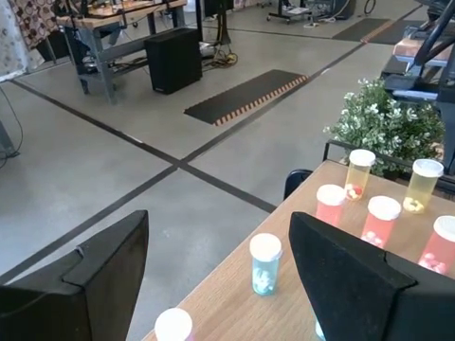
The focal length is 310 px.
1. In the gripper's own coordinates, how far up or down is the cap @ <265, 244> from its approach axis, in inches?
3.9in down.
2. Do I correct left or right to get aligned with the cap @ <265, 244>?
Right.
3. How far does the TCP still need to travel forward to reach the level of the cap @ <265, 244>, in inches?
5.5in.
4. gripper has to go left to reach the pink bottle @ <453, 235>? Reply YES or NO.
NO.
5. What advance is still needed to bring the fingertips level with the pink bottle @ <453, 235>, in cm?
13.1cm.
